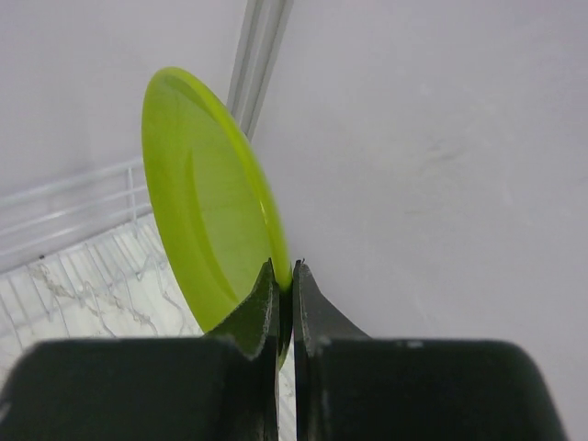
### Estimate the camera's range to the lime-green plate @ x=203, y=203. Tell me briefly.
Around 21 cm.

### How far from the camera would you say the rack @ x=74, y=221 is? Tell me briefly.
Roughly 40 cm.

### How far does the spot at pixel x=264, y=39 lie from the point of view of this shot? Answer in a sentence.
The depth is 35 cm.

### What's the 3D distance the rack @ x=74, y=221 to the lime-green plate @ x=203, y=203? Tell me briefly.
27 cm

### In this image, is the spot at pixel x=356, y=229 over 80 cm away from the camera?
No.

